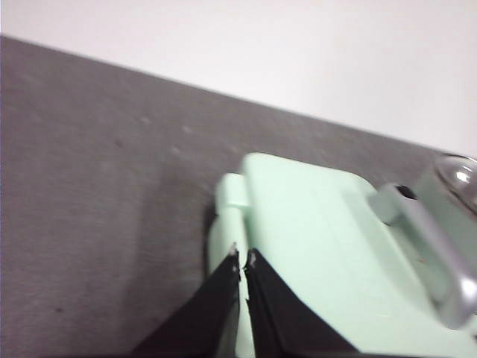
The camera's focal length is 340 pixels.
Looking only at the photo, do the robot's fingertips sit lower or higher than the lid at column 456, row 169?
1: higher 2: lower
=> 2: lower
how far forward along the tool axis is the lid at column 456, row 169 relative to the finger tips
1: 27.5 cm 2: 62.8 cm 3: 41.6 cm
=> 1: 27.5 cm
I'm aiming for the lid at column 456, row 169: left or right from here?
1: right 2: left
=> 1: right
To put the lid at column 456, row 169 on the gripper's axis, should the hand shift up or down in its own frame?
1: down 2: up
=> 1: down
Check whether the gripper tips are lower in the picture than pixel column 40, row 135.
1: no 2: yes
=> 2: yes
